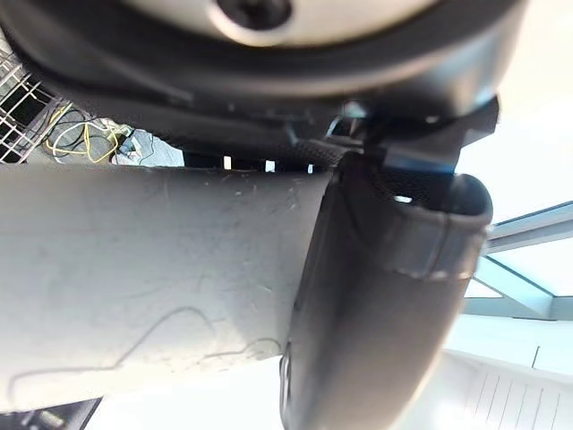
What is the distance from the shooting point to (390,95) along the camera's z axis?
4.9 cm

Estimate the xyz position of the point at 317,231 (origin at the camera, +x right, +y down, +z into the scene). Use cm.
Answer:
(0.5, 0.1, 7.2)

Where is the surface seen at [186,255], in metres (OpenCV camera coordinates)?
(-0.034, 0.009, 0.082)

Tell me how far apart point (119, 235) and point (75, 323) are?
0.03m

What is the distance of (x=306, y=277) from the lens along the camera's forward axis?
7.8cm

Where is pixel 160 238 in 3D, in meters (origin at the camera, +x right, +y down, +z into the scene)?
(-0.041, 0.004, 0.081)

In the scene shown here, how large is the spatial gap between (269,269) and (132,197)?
4.7 centimetres

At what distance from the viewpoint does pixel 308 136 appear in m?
0.06

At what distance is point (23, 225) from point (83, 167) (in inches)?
0.83

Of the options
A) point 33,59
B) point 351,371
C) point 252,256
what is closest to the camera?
point 33,59

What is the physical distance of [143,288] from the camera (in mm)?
78

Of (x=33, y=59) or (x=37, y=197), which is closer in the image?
(x=33, y=59)

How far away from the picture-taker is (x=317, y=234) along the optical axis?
71 mm

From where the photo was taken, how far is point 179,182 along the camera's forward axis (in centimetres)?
8.6

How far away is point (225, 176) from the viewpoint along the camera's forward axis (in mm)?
92

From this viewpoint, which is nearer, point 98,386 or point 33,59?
point 33,59

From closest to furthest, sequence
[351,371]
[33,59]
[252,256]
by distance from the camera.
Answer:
[33,59]
[351,371]
[252,256]

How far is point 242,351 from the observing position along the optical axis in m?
0.09

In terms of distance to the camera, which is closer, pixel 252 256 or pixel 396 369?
pixel 396 369

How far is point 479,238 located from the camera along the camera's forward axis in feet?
0.17

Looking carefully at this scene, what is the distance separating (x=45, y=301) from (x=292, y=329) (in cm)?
6.7

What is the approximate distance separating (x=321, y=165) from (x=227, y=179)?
0.113 ft
